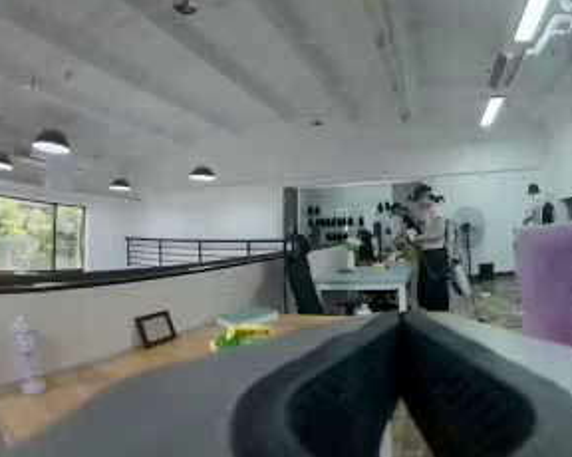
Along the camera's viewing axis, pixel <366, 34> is 123.9 in out.
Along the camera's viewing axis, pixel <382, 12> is 95.6 in out.
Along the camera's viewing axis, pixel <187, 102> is 212.2 in out.
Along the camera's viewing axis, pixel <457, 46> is 112.5 in out.
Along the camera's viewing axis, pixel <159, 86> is 191.1 in out.
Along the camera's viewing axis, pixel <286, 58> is 159.1 in out.
